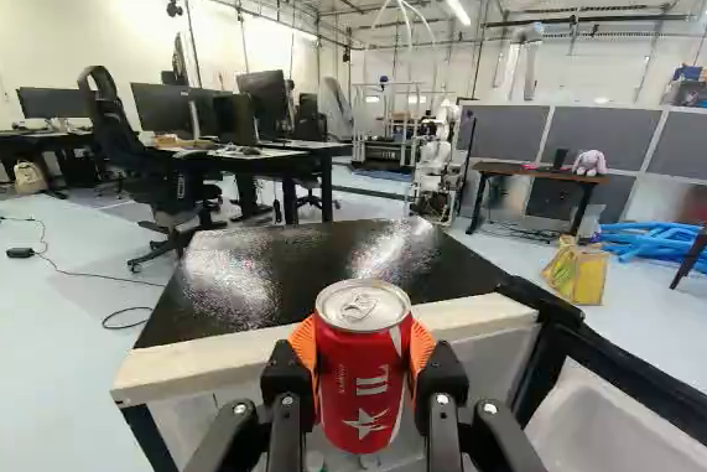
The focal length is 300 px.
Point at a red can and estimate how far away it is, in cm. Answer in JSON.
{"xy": [363, 404], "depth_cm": 17.0}
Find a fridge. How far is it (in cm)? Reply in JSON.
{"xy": [297, 266], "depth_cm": 44.2}
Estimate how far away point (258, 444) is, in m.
0.12
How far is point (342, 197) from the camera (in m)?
4.20
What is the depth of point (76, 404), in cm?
110.9
